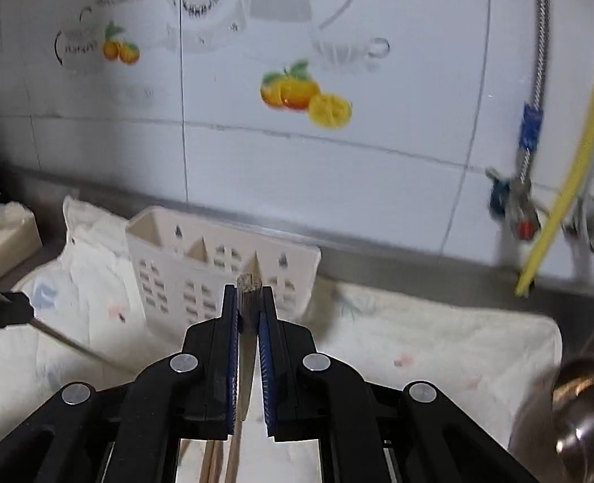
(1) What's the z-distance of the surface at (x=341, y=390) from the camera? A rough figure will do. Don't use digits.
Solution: Seven centimetres.
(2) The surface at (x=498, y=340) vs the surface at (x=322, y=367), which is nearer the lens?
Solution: The surface at (x=322, y=367).
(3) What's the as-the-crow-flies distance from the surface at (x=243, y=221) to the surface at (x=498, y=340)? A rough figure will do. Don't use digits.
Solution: Thirty-seven centimetres.
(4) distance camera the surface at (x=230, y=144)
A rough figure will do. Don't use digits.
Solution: Thirty-nine centimetres.
